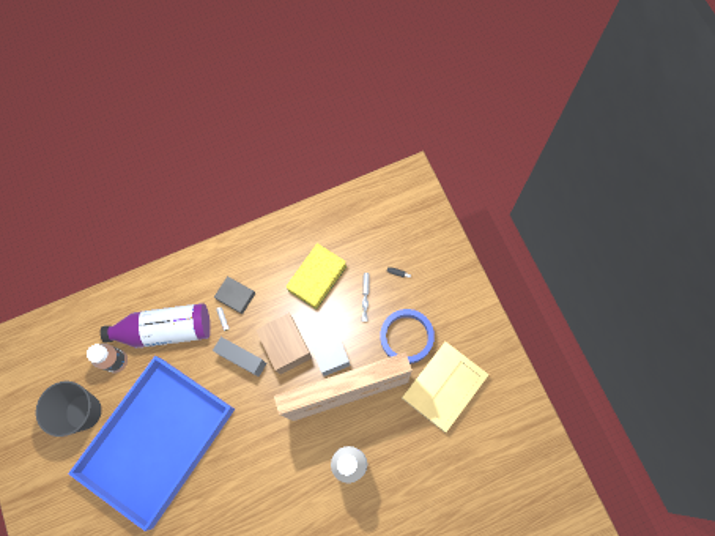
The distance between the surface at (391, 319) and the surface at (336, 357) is 12.3 cm.
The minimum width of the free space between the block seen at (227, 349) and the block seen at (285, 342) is 1.2 cm.
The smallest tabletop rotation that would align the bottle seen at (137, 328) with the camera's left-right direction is 7°.
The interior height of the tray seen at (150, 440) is 3.4 cm.
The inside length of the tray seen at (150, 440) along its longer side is 22.6 cm.
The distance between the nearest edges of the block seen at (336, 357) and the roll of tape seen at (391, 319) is 6.5 cm.
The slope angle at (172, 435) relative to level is 0°.
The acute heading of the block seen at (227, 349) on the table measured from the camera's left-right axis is 29°.
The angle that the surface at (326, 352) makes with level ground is 0°.
